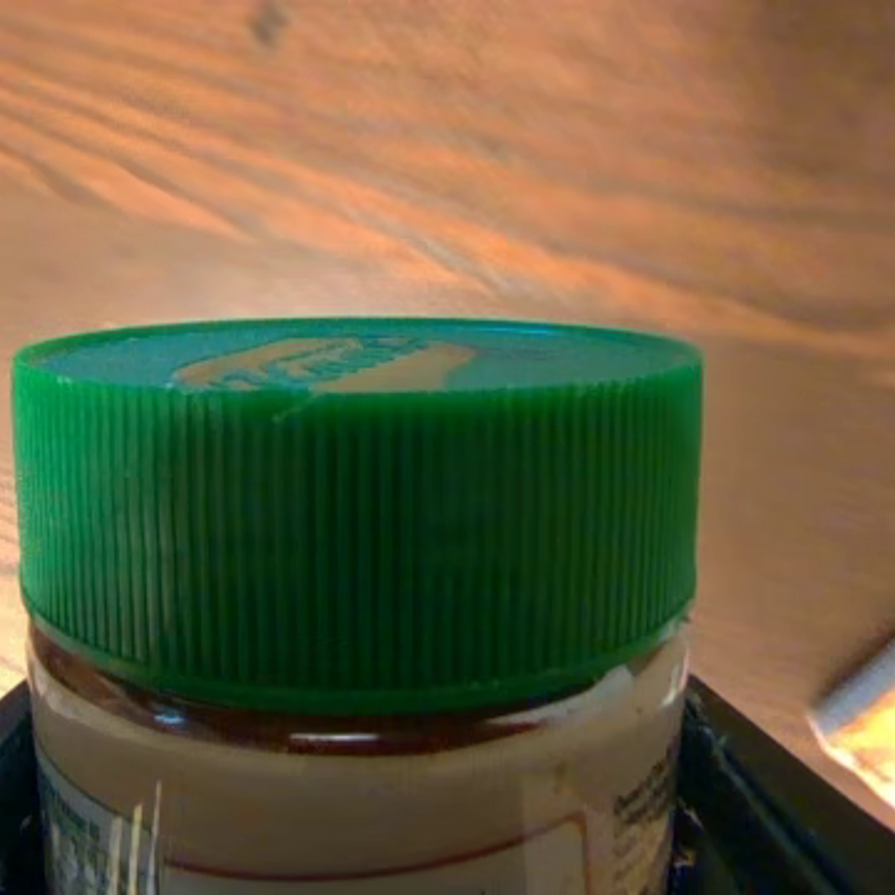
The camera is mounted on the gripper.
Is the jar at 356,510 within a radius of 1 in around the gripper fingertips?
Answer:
no
